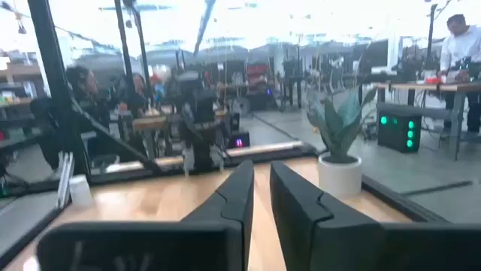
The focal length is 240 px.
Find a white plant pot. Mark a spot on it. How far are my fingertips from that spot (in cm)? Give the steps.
Where the fingertips would meet: pixel (263, 177), depth ≈ 10.9 cm
White plant pot: pixel (340, 175), depth ≈ 53.6 cm
Forward = object depth − fingertip depth = 53.6 − 10.9 = 42.7 cm
Right of the fingertips ≈ 21.1 cm
Down from the fingertips ≈ 7.0 cm
Straight-line distance = √(forward² + right² + down²) = √(42.7² + 21.1² + 7.0²) = 48.1 cm
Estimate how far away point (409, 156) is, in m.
3.116
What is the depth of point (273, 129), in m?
4.593
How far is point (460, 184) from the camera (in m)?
2.337
